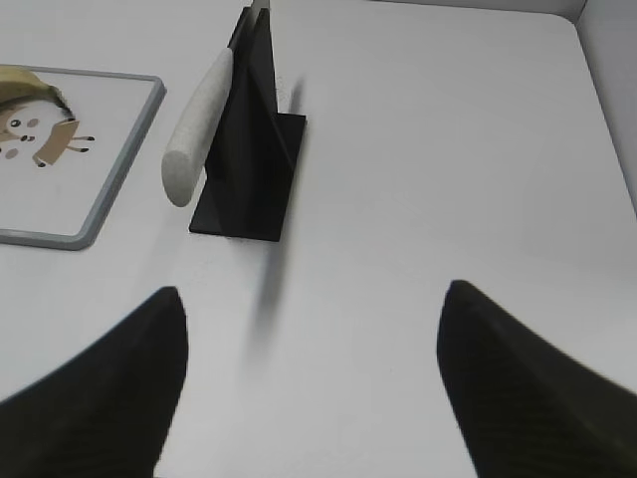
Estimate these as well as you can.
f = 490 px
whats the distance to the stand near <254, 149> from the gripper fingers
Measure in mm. 304 millimeters
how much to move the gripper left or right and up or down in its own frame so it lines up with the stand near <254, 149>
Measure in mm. Left by 46 millimeters; down by 42 millimeters
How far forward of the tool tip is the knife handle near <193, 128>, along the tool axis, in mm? 177 millimeters
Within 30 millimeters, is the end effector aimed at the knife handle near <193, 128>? No
